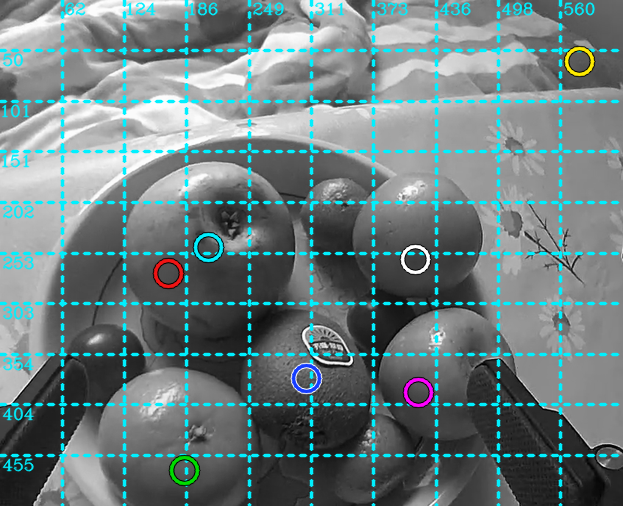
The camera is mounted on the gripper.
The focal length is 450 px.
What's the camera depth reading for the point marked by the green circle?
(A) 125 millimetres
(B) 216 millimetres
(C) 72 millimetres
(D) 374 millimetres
A
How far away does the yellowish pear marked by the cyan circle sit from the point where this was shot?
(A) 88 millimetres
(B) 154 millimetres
B
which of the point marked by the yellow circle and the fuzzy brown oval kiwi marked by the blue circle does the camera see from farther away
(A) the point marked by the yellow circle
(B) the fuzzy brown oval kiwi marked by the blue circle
A
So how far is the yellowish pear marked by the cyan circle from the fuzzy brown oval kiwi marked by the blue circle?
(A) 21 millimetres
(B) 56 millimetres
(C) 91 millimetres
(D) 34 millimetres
B
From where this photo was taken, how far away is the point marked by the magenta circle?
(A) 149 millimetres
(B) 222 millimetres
A
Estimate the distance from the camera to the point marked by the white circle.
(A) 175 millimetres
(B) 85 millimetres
A
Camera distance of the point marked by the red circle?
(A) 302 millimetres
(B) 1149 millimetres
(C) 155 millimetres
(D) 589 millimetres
C
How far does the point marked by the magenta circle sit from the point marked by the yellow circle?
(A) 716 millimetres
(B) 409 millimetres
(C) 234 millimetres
A
